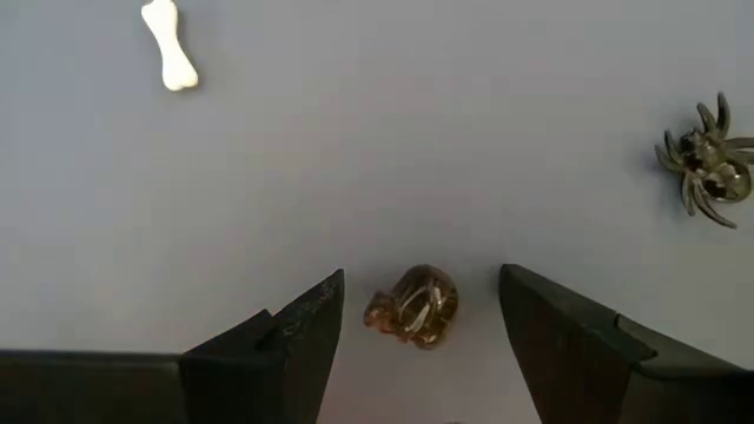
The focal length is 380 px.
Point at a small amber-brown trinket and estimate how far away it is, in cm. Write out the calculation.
Position in the image: (412, 309)
Endpoints: (398, 339), (430, 265)
Size in the image = √((430 − 398)² + (339 − 265)²) = 81 px
Real size ≈ 2.1 cm
Depth = focal length × real size / size in the image = 380 × 2.1 / 81 = 9.9 cm
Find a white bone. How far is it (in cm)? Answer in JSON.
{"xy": [171, 48], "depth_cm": 10.5}
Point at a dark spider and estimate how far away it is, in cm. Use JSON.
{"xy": [707, 166], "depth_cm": 10.2}
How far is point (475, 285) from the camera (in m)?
0.110
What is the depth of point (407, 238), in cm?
11.1
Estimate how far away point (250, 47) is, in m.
0.109
